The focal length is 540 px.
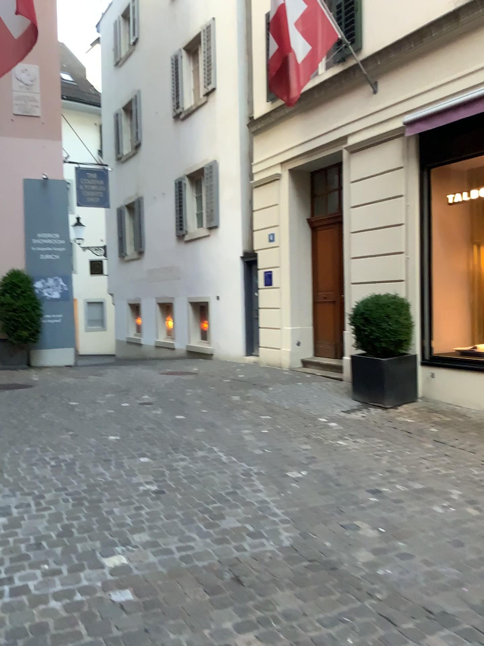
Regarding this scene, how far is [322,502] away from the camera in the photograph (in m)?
3.55

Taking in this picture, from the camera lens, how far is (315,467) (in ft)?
14.1

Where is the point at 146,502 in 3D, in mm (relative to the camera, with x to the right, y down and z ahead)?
(-598, 1174, 3393)

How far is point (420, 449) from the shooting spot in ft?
16.2

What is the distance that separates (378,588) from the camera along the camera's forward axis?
2504mm

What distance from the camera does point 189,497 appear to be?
3521 millimetres

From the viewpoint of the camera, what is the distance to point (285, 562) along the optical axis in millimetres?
2703

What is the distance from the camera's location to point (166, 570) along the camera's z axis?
101 inches

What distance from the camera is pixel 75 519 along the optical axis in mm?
3070

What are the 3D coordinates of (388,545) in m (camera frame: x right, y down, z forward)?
(0.81, 1.26, 2.95)

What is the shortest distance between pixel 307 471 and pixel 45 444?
2.24m

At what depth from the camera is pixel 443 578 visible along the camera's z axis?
2.63 metres

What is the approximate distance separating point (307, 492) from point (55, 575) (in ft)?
5.95

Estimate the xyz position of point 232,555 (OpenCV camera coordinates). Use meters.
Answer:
(-0.05, 1.23, 2.76)
